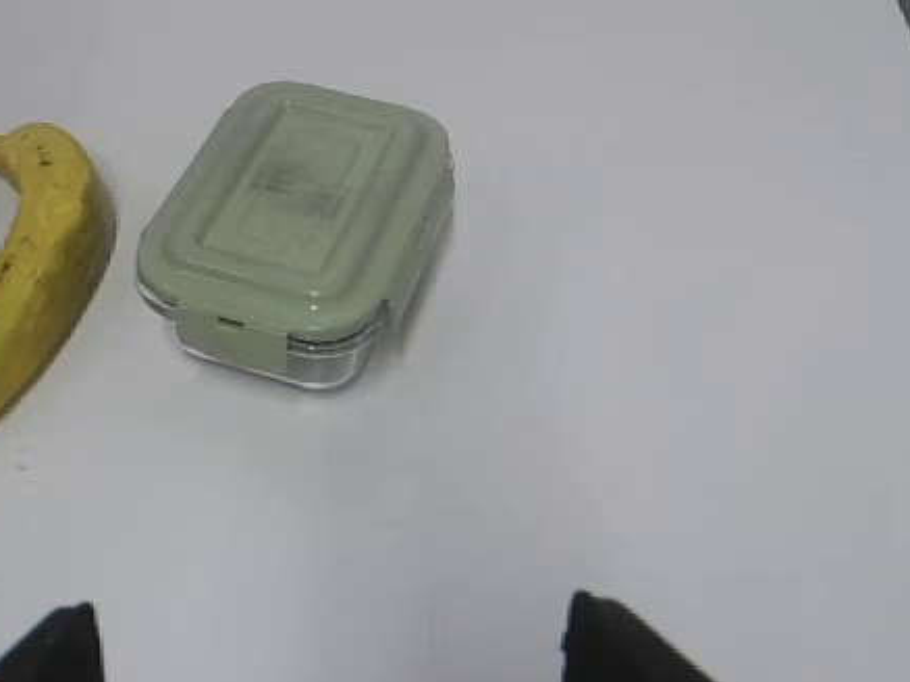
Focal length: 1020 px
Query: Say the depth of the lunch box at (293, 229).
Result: About 406 millimeters.
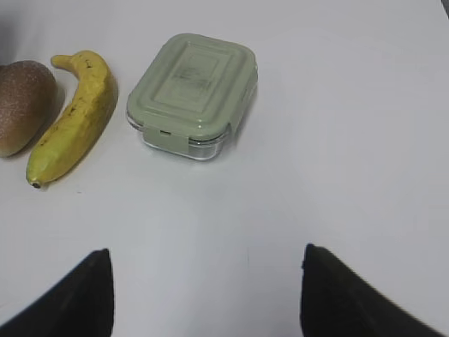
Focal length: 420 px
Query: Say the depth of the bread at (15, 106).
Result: About 401 millimeters.
